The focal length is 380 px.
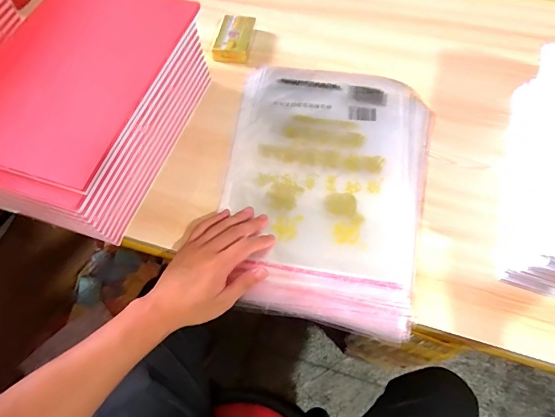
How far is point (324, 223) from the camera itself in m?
0.47

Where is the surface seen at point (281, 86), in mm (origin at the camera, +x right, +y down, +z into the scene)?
(6, -185, 579)

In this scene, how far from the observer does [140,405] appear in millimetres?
514

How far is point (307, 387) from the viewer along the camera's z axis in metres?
1.10

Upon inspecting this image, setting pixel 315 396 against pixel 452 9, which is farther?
pixel 315 396

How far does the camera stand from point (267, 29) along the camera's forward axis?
65.4 centimetres

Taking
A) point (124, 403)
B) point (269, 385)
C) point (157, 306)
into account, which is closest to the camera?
point (157, 306)

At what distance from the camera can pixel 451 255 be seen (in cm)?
44.1

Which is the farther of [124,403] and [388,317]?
[124,403]

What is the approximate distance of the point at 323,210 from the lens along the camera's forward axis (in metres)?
0.48

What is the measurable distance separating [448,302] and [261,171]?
10.67 inches

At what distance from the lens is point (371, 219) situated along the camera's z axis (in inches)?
18.67

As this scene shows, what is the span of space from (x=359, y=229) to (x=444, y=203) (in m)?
0.12

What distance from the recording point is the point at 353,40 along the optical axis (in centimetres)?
67.7

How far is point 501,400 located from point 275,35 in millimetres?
1108

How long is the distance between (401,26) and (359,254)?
47.0cm

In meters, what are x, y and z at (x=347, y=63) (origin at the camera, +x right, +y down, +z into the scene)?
(0.116, -0.243, 0.640)

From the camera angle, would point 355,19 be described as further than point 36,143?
Yes

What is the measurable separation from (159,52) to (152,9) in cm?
5.2

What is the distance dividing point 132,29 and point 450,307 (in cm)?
51.1

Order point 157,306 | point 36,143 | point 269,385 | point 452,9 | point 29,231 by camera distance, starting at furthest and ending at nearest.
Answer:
point 269,385 → point 29,231 → point 452,9 → point 36,143 → point 157,306

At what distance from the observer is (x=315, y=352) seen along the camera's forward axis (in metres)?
1.14

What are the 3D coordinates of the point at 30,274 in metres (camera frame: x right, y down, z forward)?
(-0.623, 0.167, 0.942)
